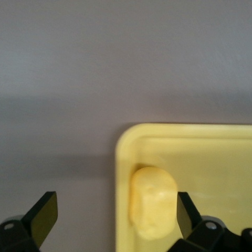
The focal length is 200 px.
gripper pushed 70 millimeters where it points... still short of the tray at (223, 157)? yes
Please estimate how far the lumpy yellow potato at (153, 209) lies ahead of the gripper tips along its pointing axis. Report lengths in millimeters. approx. 67 millimeters
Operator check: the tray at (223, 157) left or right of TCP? right
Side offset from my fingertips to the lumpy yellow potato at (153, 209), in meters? right: 0.04 meters
